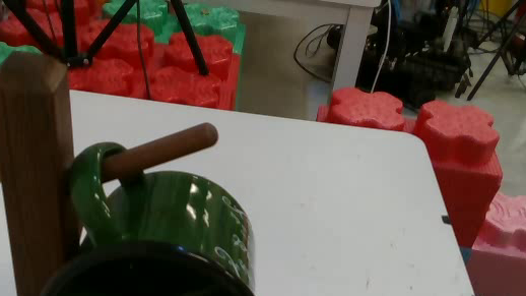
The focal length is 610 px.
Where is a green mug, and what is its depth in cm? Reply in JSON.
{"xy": [167, 247], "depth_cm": 22.2}
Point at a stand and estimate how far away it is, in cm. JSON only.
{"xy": [70, 56], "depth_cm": 102.7}
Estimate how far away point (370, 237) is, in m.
0.676
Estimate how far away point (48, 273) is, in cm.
25.6
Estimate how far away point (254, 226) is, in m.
0.668
